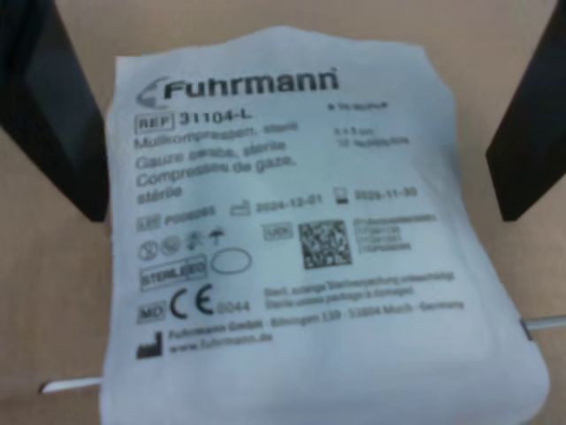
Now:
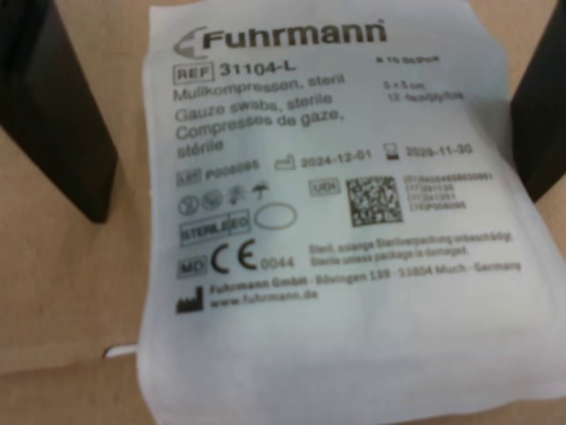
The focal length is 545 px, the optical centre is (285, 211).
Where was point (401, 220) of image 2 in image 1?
[350, 262]
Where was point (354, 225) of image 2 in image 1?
[306, 268]
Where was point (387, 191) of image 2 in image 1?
[337, 234]
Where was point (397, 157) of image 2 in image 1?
[346, 201]
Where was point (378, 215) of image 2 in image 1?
[329, 258]
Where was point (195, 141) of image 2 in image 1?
[154, 187]
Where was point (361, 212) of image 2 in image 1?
[312, 256]
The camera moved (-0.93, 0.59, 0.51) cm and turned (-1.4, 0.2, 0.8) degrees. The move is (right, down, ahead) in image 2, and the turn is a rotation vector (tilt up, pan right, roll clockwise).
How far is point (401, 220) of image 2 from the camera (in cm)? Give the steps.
Match in image 1: (350, 262)
Lens distortion: small
Without the rotation = (350, 262) rotated by (1.4, -0.2, -0.8) degrees = (349, 248)
Disparity in x = 349 − 401 = -52 px
Pixels from centre = 349 − 285 = 64 px
Depth = (focal length × move right − pixels from centre × move ahead) / disparity = (545 × (-0.93) − 64 × 0.51) / (-52) = (-506.85 − 32.64) / (-52) = -539.49 / (-52) = 10.4 cm
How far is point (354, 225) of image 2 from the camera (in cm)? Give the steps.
Match in image 1: (306, 268)
Lens distortion: small
Without the rotation = (306, 268) rotated by (1.4, -0.2, -0.8) degrees = (305, 254)
Disparity in x = 305 − 354 = -49 px
Pixels from centre = 305 − 285 = 20 px
Depth = (focal length × move right − pixels from centre × move ahead) / disparity = (545 × (-0.93) − 20 × 0.51) / (-49) = (-506.85 − 10.2) / (-49) = -517.05 / (-49) = 10.6 cm
